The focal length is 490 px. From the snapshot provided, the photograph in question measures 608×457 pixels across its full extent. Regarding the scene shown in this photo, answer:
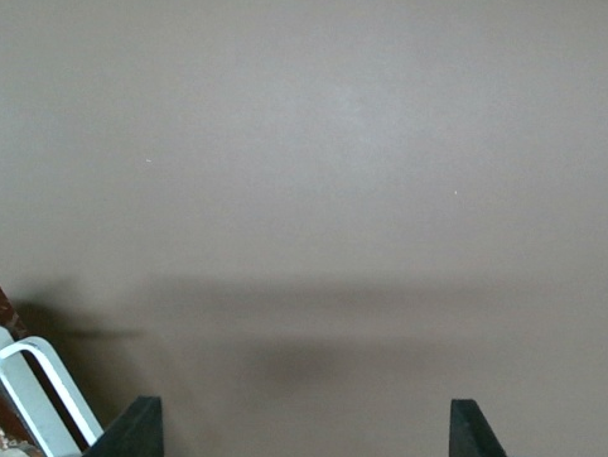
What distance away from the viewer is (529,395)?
1.703 feet

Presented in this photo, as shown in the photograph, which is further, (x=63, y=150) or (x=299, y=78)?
(x=63, y=150)

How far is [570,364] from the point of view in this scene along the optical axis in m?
0.510

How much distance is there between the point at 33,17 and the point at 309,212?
354mm

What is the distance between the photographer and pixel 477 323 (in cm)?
51.6

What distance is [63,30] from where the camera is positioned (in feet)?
1.731

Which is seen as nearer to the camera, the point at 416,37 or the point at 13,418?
the point at 13,418

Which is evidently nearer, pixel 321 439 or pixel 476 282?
pixel 476 282

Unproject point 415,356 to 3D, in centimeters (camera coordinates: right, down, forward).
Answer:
(12.3, 14.0, 52.8)

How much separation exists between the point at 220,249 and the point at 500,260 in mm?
300

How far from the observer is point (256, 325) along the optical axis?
0.544 metres

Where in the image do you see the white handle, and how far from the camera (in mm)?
[39, 395], 409 mm

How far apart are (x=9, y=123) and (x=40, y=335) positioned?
23.7cm

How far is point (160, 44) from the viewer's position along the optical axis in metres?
0.518

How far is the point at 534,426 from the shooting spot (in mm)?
522

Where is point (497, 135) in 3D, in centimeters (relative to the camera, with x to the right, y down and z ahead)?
(20.0, -9.6, 49.0)

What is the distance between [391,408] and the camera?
0.539 m

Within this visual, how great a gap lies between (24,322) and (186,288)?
19.3 centimetres
